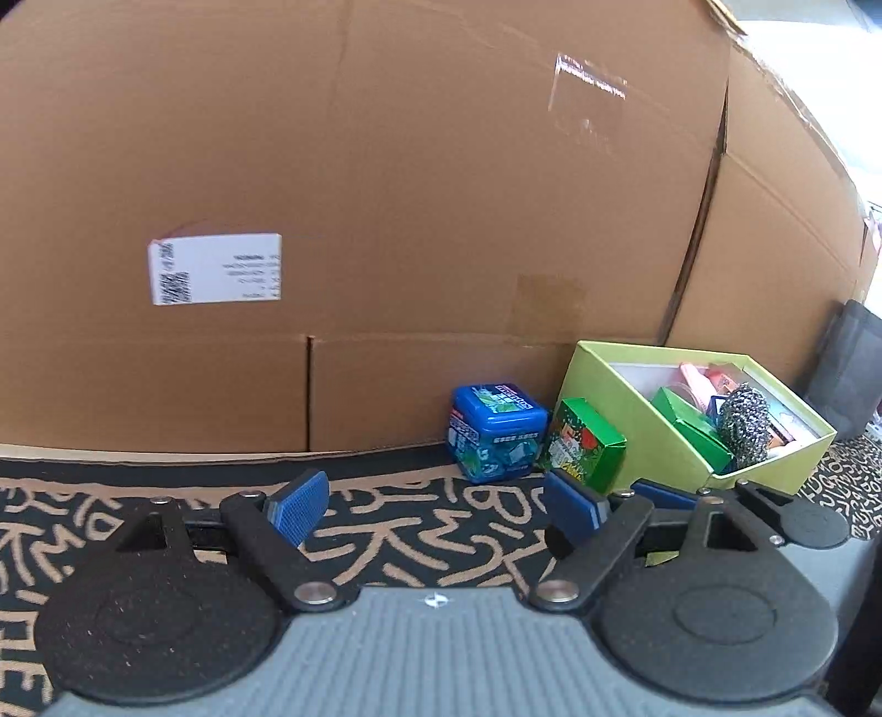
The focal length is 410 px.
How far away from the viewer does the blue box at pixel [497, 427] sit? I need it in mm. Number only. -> 261
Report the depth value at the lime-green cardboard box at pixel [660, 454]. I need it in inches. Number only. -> 8.8
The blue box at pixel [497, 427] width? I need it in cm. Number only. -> 6.8
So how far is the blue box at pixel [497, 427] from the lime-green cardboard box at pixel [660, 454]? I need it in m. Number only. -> 0.105
